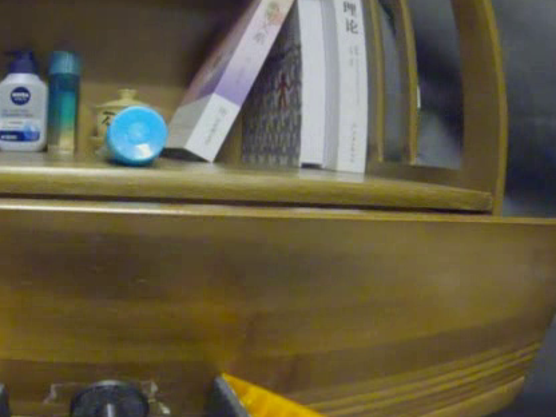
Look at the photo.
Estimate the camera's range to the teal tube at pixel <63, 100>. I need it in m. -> Approximately 0.45 m.
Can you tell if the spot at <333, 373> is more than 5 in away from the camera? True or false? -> true
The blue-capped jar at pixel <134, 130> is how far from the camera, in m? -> Depth: 0.21 m.
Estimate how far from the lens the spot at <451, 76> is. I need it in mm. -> I'd estimate 900 mm.
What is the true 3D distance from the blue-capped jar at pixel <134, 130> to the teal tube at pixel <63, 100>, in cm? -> 31 cm
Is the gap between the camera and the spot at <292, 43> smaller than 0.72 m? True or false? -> true
